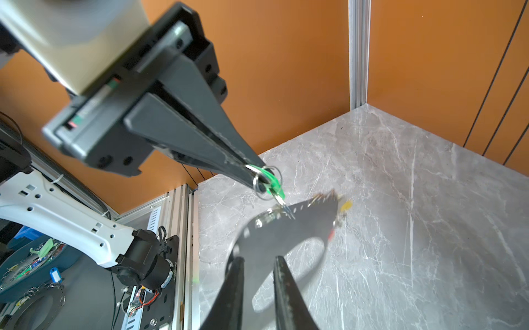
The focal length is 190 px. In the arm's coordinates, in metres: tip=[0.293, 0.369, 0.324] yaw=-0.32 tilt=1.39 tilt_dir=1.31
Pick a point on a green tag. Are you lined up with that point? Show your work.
Green tag: pixel (274, 186)
Where the gripper would land, going straight down: below the picture
Gap right in the picture ≈ 0.015 m
Gap up in the picture ≈ 0.033 m
Picture right, in the arm's axes = (cos(yaw), sin(yaw)) = (cos(-0.32), sin(-0.32)) = (0.949, -0.315)
Picture up, in the arm's axes = (-sin(yaw), cos(yaw)) = (0.315, 0.949)
Move = gap right × picture right + gap up × picture up = 0.015 × (0.949, -0.315) + 0.033 × (0.315, 0.949) = (0.025, 0.027) m
New position = tip + move = (0.293, 0.369) + (0.025, 0.027) = (0.318, 0.396) m
Distance to move = √(0.025² + 0.027²) = 0.037 m
Lined up (within 0.02 m)? 0.037 ≥ 0.02, so no
